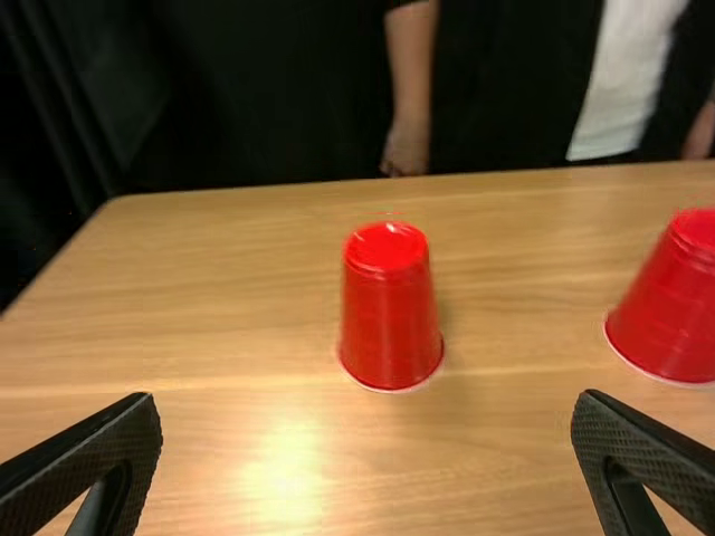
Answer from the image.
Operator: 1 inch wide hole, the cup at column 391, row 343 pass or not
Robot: nope
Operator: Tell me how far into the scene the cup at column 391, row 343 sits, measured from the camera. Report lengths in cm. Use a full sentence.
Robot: The z-distance from the camera to the cup at column 391, row 343 is 32.8 centimeters.
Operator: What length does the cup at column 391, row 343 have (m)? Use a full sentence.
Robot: Physically, the cup at column 391, row 343 is about 0.135 meters in length.
